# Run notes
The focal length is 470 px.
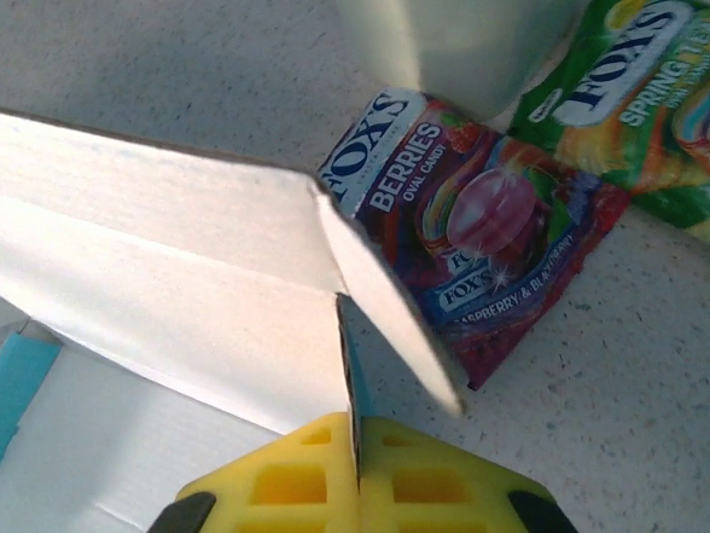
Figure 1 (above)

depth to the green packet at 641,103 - 243 millimetres.
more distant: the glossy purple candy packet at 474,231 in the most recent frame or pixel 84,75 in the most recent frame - Pixel 84,75 in the most recent frame.
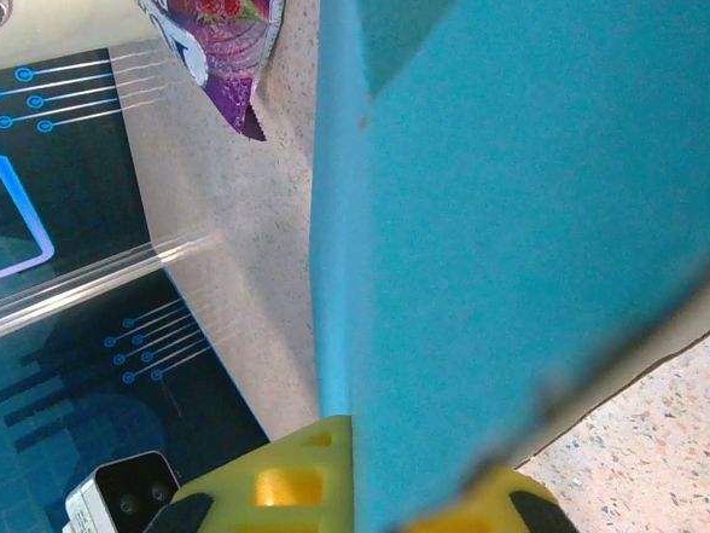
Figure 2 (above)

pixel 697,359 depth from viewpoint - 135 millimetres.
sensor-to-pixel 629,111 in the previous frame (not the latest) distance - 244 millimetres.
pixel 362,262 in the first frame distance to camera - 66 millimetres.
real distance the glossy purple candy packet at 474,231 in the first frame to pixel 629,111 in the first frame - 114 millimetres.
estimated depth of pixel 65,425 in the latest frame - 706 millimetres.
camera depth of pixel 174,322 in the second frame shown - 835 millimetres.
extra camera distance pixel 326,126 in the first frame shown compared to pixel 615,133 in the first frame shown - 55 millimetres.
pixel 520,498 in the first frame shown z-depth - 61 millimetres.
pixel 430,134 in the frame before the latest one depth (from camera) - 232 millimetres.
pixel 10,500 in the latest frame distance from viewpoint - 642 millimetres.
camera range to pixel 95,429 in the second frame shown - 713 millimetres.
